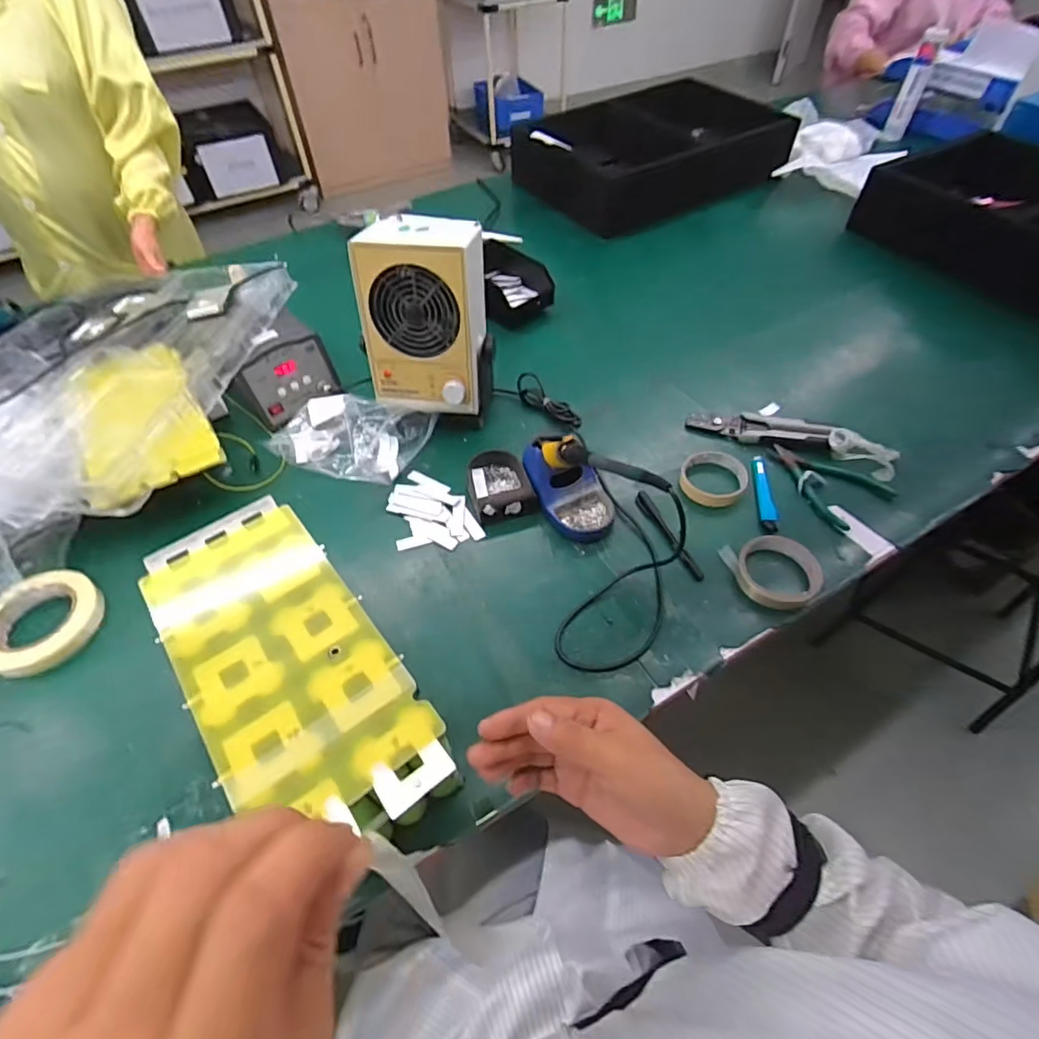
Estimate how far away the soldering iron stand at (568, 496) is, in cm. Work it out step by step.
Opposite edges: (541, 437), (594, 542)
Actual span parallel to the image plane ≈ 14.6 cm
Span in pixels = sqrt((594 - 541)^2 + (542 - 437)^2) = 118 px
Focal length ≈ 550 px
Distance from the camera = focal length * actual span / span in pixels = 550 * 14.6 / 118 = 68.1 cm
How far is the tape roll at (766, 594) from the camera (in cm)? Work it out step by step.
Opposite edges: (728, 568), (822, 568)
Actual span parallel to the image plane ≈ 10.7 cm
Span in pixels = 822 - 728 = 94 px
Distance from the camera = focal length * actual span / span in pixels = 550 * 10.7 / 94 = 62.6 cm
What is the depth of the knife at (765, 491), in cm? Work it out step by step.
Opposite edges: (755, 456), (772, 534)
Actual span parallel to the image plane ≈ 10.2 cm
Span in pixels = sqrt((772 - 755)^2 + (534 - 456)^2) = 80 px
Distance from the camera = focal length * actual span / span in pixels = 550 * 10.2 / 80 = 70.1 cm
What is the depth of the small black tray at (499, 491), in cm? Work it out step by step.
Opposite edges: (492, 450), (508, 519)
Actual span parallel to the image plane ≈ 9.2 cm
Span in pixels = sqrt((508 - 492)^2 + (519 - 450)^2) = 71 px
Distance from the camera = focal length * actual span / span in pixels = 550 * 9.2 / 71 = 71.3 cm
